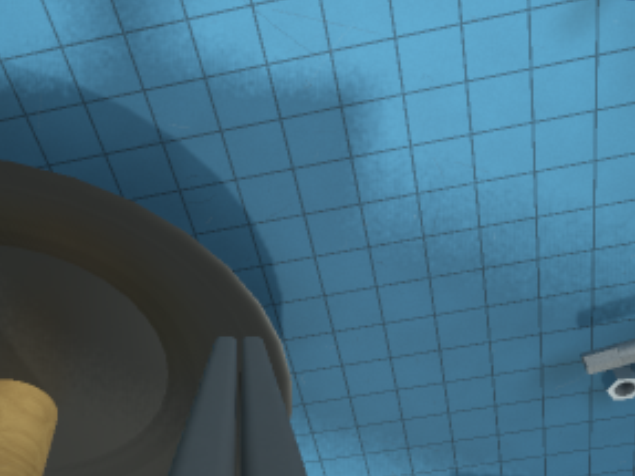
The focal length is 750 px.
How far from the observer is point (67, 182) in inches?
6.72

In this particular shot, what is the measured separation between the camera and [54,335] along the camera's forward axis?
22.1cm

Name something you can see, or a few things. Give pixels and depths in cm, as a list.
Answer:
- nut (622, 384): 25.4 cm

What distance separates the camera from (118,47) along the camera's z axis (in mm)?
168

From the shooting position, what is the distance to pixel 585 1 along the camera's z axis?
0.558 feet

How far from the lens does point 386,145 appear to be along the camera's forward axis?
191 mm
